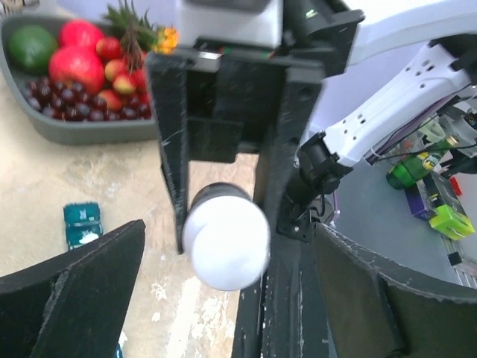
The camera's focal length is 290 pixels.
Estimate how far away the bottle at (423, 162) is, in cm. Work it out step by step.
Real size ≈ 5.5 cm
Edge pixels: (418, 154), (429, 173)
Apparent size = √((429 - 418)² + (173 - 154)²) = 22 px
Depth = focal length × real size / apparent size = 290 × 5.5 / 22 = 72.5 cm
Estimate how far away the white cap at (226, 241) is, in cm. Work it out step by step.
Real size ≈ 5.0 cm
Edge pixels: (226, 196), (226, 290)
Apparent size = 290 - 196 = 94 px
Depth = focal length × real size / apparent size = 290 × 5.0 / 94 = 15.4 cm
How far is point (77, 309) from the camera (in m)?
0.09
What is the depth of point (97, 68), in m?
0.47
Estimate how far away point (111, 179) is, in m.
0.44
